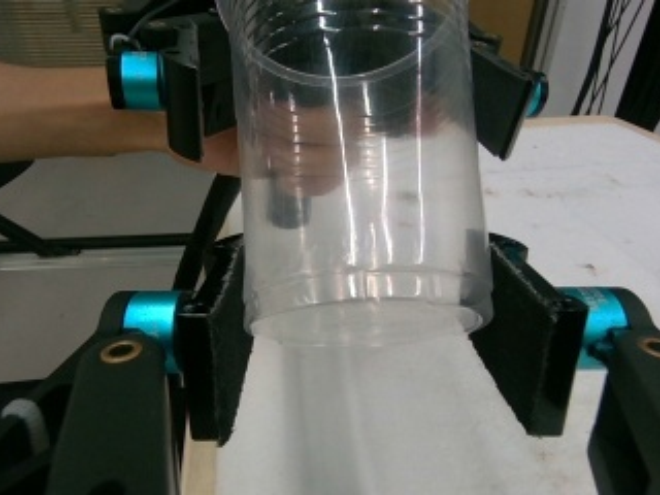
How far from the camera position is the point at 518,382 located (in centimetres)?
8.4

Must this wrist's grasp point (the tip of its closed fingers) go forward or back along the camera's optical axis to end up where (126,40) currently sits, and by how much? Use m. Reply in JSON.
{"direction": "forward", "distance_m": 0.019}

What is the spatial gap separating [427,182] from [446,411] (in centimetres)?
17.4

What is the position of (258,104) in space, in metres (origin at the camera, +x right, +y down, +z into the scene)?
(-0.013, -0.026, 0.082)

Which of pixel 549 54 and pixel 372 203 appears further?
pixel 549 54

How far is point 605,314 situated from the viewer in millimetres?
74

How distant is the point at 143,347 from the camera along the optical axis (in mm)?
65

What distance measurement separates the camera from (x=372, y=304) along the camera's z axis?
0.075 metres

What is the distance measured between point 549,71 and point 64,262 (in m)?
2.030

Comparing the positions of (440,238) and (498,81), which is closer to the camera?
(440,238)

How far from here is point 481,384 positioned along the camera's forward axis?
0.772 ft

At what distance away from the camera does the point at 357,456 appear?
0.200 metres

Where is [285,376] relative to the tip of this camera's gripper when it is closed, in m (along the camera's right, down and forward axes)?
(-0.028, 0.063, 0.128)

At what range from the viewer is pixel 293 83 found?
7.8cm

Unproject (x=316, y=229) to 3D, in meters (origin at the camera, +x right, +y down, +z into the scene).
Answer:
(-0.002, -0.003, 0.076)

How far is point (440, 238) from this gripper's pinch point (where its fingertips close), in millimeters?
38

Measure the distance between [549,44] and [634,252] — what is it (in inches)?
74.42

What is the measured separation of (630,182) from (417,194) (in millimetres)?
469

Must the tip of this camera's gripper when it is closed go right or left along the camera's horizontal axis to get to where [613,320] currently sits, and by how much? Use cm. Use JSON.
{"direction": "right", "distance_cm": 4.1}

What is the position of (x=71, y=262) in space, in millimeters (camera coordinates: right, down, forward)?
(-789, 47, 1330)

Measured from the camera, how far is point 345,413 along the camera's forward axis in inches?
8.66

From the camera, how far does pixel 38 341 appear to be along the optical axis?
3.482 feet

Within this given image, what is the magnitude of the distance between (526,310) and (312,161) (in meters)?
0.046

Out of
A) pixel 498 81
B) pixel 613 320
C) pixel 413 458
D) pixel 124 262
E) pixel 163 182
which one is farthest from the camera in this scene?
pixel 163 182

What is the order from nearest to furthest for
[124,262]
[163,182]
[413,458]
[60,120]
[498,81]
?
[498,81] < [413,458] < [60,120] < [124,262] < [163,182]

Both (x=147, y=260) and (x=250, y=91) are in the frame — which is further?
(x=147, y=260)
